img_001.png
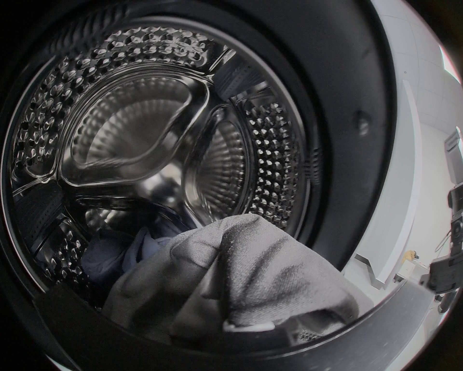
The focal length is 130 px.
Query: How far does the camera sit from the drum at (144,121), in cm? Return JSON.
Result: {"answer_cm": 20.2}
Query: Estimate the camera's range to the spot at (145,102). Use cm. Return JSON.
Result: {"answer_cm": 19.9}
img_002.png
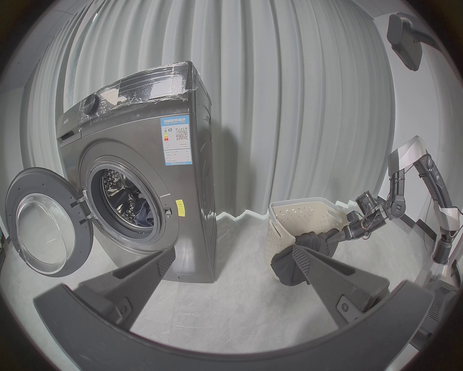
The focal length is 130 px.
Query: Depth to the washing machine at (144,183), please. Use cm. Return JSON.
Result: {"answer_cm": 30.2}
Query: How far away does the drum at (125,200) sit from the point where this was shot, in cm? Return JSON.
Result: {"answer_cm": 59.0}
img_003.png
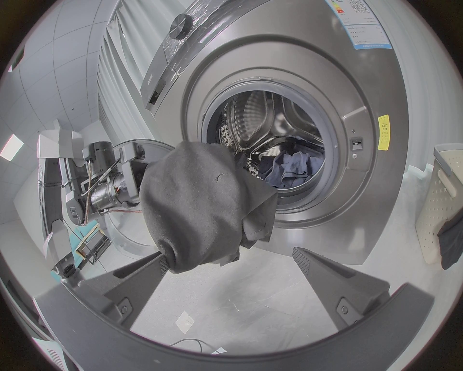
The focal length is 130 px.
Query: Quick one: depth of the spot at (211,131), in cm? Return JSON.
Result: {"answer_cm": 31.0}
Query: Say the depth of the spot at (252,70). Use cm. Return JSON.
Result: {"answer_cm": 16.0}
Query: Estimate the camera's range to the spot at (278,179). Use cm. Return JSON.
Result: {"answer_cm": 44.5}
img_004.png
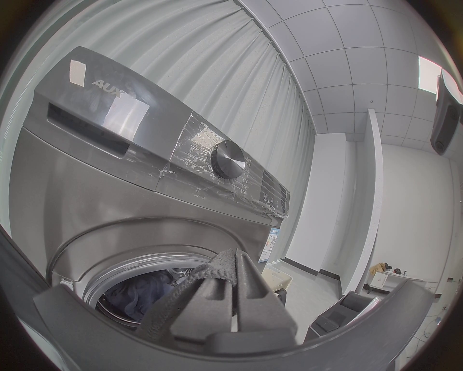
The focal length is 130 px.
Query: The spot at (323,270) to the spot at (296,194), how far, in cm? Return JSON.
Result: {"answer_cm": 154.6}
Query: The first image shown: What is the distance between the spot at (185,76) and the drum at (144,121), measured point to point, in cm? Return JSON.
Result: {"answer_cm": 13.7}
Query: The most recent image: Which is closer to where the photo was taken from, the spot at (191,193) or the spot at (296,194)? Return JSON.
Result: {"answer": "spot at (191,193)"}
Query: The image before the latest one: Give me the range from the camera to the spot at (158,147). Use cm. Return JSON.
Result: {"answer_cm": 31.4}
